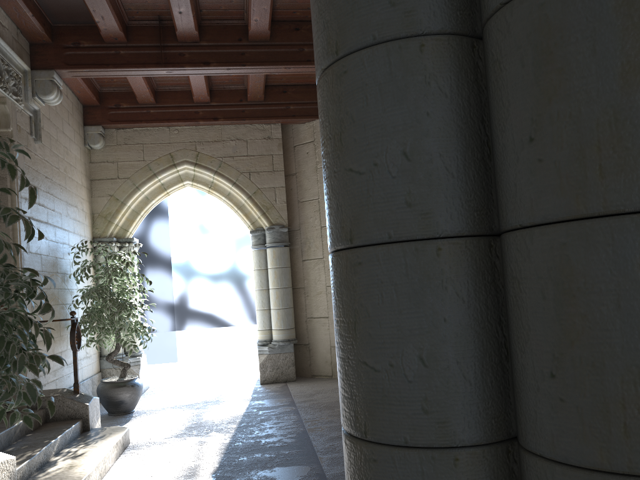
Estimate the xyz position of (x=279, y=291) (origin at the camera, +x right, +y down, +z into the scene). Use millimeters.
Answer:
(-460, 290, 6222)

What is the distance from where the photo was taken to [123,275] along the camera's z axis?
16.8 feet

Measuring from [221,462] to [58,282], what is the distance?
2.43 m

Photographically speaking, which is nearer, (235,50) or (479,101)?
(479,101)

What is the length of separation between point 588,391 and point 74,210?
5.57 metres

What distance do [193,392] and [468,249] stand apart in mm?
5711

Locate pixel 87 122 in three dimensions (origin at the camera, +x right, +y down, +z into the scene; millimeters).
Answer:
(-2488, -1532, 5932)

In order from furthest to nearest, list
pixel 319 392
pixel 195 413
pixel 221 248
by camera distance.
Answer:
pixel 221 248 > pixel 319 392 > pixel 195 413

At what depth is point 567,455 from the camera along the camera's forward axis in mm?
526

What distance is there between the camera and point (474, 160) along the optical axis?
2.06ft

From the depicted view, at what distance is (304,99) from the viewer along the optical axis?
6265mm

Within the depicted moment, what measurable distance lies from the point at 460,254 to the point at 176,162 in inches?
234

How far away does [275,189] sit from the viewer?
6.31 meters

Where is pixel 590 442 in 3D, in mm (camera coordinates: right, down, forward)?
(249, 162, 510)

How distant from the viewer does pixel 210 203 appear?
805 centimetres

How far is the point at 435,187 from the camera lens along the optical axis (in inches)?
24.4

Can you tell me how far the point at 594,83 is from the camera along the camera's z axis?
50 cm

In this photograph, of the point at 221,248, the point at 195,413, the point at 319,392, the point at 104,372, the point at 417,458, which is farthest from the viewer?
the point at 221,248

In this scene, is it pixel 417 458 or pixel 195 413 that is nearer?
pixel 417 458

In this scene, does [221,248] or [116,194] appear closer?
[116,194]

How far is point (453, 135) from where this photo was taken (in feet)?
2.05

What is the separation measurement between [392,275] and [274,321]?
18.6 ft

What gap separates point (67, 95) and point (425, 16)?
5623mm
